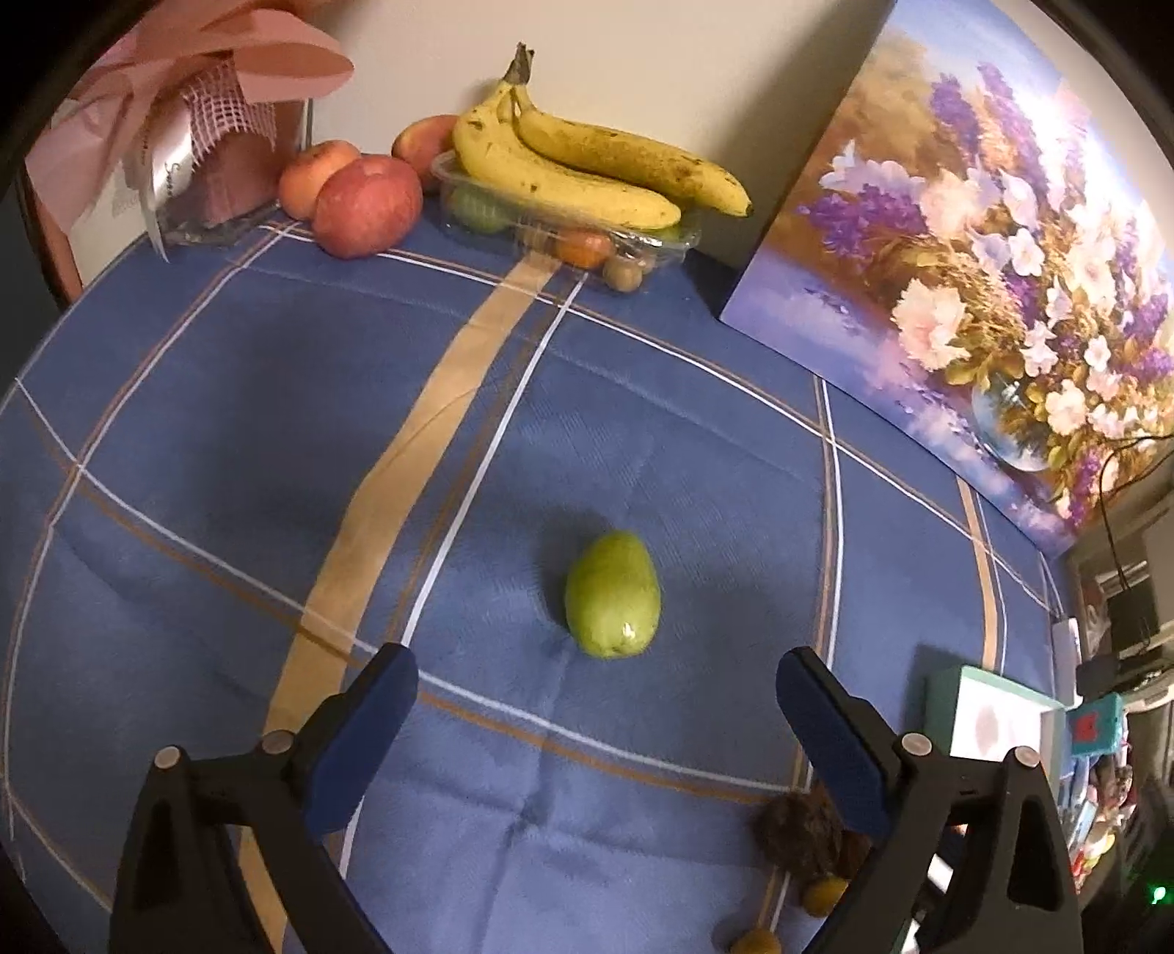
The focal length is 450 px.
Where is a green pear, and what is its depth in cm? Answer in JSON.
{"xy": [613, 595], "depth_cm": 15.8}
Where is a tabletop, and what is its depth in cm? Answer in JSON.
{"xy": [660, 410], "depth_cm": 24.3}
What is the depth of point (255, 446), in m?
0.17
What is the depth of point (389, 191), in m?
0.20
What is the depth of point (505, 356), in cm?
22.8
